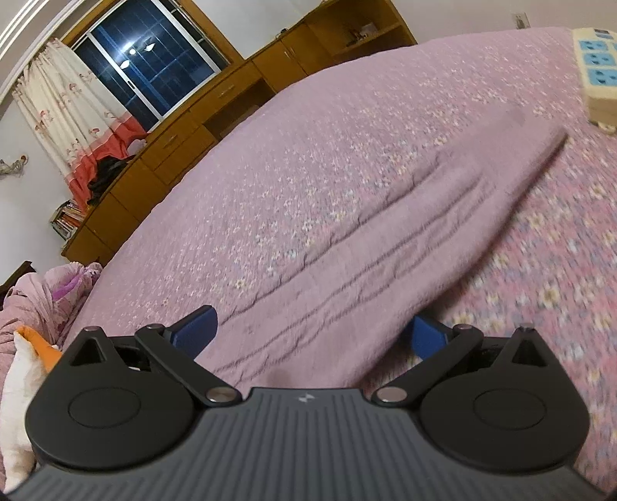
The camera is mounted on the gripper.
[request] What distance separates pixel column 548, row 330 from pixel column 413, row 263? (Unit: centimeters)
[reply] roughly 7.4cm
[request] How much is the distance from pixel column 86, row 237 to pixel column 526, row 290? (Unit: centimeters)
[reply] 273.2cm
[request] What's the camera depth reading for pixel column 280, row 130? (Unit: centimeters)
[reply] Approximately 51.9cm.
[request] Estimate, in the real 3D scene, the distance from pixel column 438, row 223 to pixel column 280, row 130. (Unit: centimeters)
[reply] I'd say 44.4cm.
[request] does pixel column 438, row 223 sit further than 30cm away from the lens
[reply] nope
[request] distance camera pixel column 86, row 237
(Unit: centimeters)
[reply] Roughly 194.9cm.
